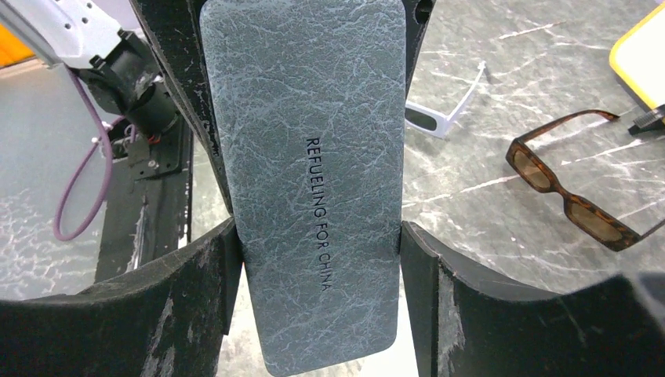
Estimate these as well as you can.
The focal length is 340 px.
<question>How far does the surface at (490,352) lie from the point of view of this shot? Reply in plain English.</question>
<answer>The depth of the surface at (490,352) is 0.060 metres.</answer>
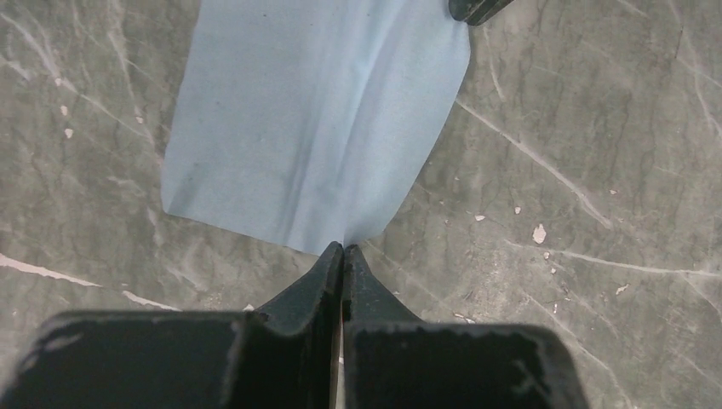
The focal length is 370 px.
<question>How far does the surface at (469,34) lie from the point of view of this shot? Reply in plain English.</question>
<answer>The depth of the surface at (469,34) is 0.164 metres.</answer>
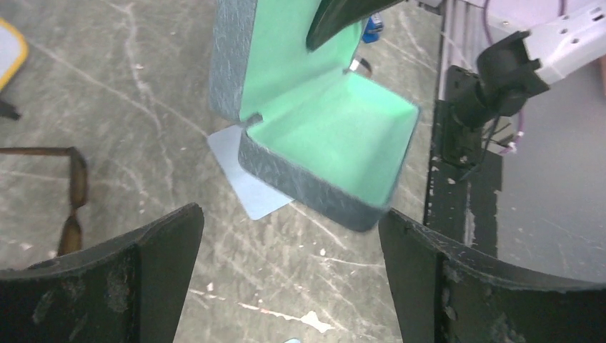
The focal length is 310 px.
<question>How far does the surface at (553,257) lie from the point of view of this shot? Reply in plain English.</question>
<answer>The depth of the surface at (553,257) is 0.469 metres.</answer>
